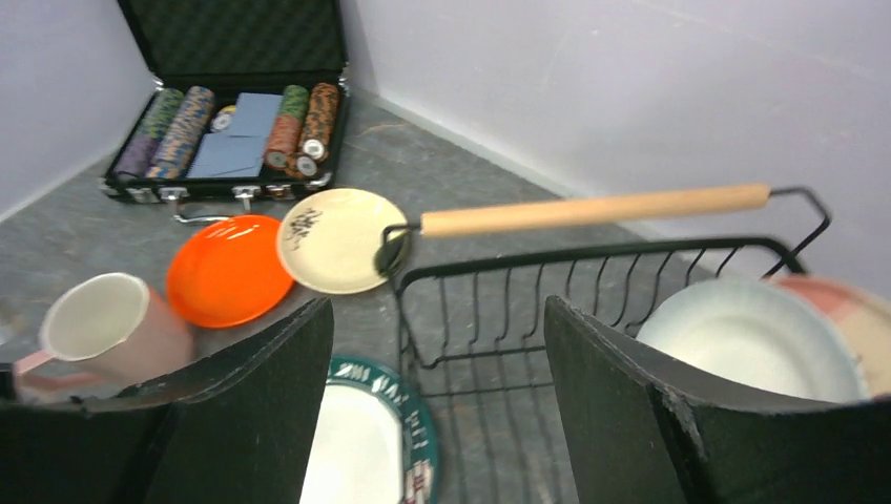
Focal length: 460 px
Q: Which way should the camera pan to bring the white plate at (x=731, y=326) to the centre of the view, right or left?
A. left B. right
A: B
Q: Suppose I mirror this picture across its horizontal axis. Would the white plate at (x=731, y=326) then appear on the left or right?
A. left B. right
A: B
